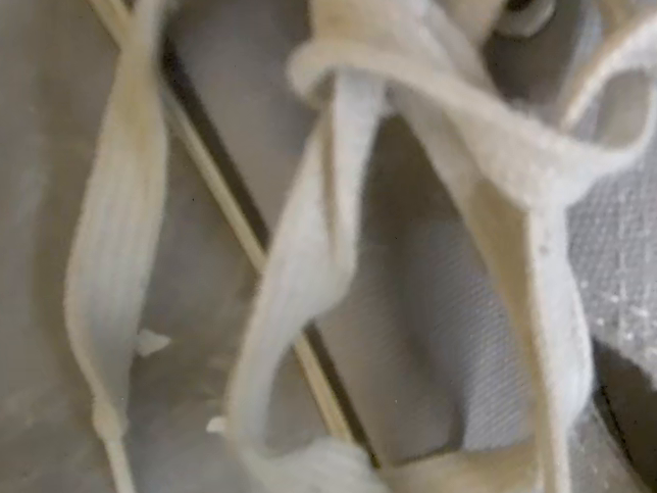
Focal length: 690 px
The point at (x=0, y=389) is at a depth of 13.0 cm.
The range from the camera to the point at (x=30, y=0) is 12.4 cm.
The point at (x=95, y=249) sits 12.6 cm from the camera.
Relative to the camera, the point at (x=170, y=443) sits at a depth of 13.3 cm.
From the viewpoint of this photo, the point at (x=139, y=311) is 13.0 cm away.
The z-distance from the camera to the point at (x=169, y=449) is 13.3 cm.
